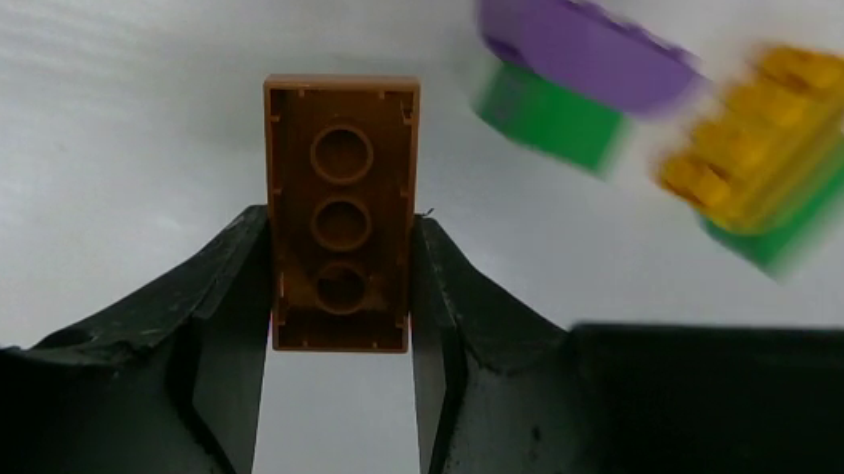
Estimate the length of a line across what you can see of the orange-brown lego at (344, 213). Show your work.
True span ≈ 3.1 cm
Edges: (270, 212), (413, 215)
Span in pixels = √((413 - 270)² + (215 - 212)²) = 143 px
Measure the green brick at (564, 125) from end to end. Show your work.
True span ≈ 4.1 cm
Edges: (485, 89), (612, 147)
Span in pixels = √((612 - 485)² + (147 - 89)²) = 140 px
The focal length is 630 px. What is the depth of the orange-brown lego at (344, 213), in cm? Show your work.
Depth = focal length · true span / span in pixels = 630 · 3.1 / 143 = 13.7 cm
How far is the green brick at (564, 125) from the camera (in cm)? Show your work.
Depth = focal length · true span / span in pixels = 630 · 4.1 / 140 = 18.4 cm
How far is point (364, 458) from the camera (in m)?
0.236
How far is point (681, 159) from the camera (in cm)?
21.2
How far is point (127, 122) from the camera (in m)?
0.180
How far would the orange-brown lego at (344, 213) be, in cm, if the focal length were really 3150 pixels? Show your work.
Depth = focal length · true span / span in pixels = 3150 · 3.1 / 143 = 68.3 cm
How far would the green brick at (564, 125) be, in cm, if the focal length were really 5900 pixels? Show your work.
Depth = focal length · true span / span in pixels = 5900 · 4.1 / 140 = 172.8 cm
